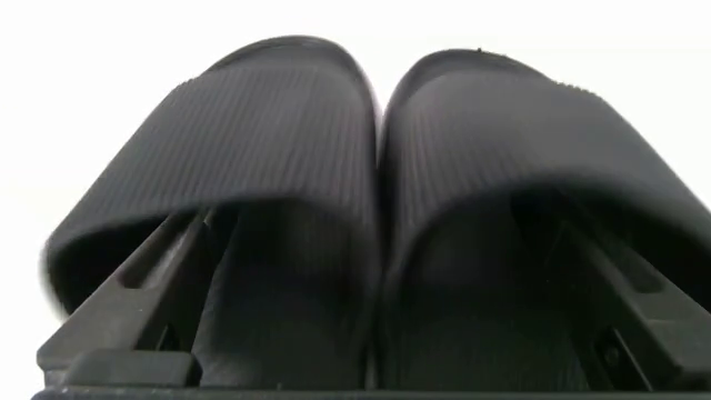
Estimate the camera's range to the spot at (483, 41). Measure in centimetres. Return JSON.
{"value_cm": 14.4}
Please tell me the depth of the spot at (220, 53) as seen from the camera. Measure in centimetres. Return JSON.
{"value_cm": 16.7}
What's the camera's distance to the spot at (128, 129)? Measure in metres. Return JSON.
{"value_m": 0.204}
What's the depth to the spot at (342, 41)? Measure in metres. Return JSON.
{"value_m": 0.153}
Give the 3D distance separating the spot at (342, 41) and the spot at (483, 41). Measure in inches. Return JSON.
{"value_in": 2.3}
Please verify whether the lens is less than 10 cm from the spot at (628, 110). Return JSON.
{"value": false}
